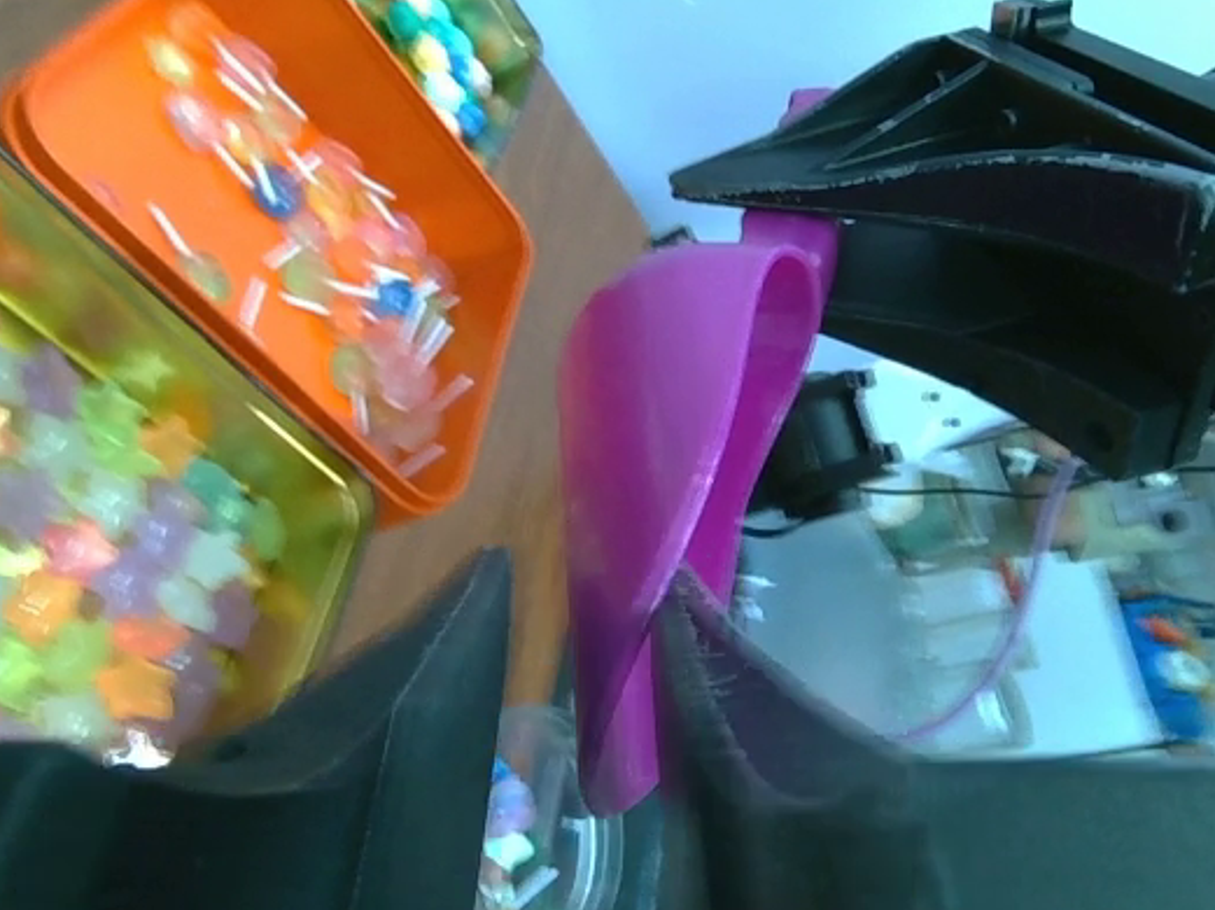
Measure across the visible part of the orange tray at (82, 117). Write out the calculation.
Real size ≈ 18.3 cm
Edges: (114, 3), (493, 387)
Size in pixels = √((493 − 114)² + (387 − 3)²) = 540 px
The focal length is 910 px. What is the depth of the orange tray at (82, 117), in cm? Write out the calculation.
Depth = focal length × real size / size in pixels = 910 × 18.3 / 540 = 30.8 cm
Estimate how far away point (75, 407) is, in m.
0.267
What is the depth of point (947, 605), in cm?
102.0
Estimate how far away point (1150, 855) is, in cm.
3.2
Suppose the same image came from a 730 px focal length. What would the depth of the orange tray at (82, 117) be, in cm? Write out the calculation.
Depth = focal length × real size / size in pixels = 730 × 18.3 / 540 = 24.7 cm
